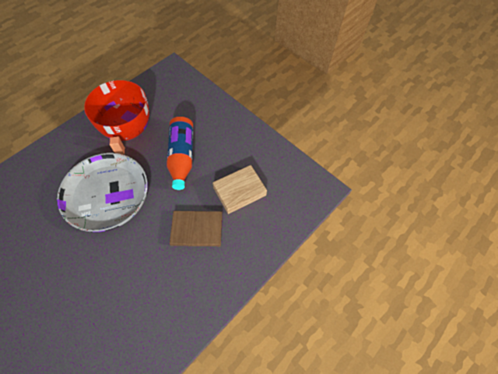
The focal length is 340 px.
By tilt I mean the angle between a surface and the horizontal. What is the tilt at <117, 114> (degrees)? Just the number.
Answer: 0
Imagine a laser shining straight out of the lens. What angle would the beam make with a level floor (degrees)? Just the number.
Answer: 62
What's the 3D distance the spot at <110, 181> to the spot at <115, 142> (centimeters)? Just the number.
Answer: 10.3
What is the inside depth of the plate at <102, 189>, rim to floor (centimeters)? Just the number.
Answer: 2.2
